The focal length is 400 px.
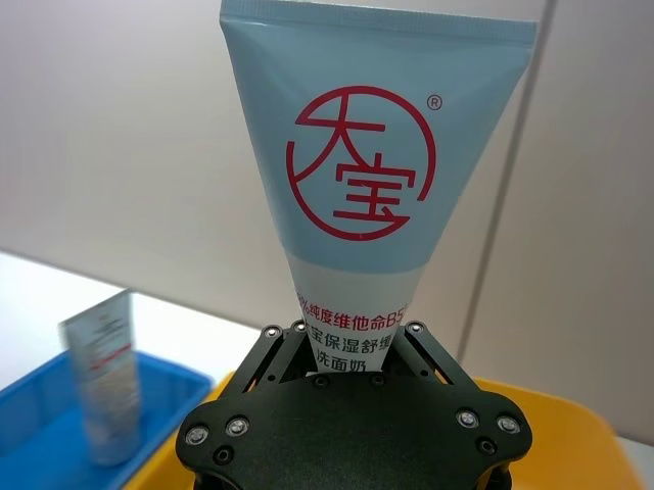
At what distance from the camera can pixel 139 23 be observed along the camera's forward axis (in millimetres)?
524

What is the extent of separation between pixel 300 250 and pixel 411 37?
60mm

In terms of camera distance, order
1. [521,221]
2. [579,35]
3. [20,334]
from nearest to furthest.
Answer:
[579,35] < [521,221] < [20,334]

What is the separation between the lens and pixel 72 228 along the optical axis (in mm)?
686

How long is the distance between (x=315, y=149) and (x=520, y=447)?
0.296 feet

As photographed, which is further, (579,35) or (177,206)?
(177,206)

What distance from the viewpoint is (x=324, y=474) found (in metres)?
0.095

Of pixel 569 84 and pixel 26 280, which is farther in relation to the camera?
pixel 26 280

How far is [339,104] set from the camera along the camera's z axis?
86mm

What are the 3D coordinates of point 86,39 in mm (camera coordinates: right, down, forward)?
(-339, -286, 556)

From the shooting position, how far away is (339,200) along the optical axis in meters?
0.097

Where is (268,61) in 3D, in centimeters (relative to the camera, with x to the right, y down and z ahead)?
(-1.3, -3.9, 8.6)

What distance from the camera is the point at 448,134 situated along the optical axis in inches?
3.49

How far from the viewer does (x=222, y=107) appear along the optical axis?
0.522 meters

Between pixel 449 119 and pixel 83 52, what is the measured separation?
0.654 m

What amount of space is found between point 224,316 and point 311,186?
579 millimetres

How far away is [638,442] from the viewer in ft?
1.533

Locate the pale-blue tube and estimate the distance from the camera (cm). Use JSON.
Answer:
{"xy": [363, 175], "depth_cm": 9.3}
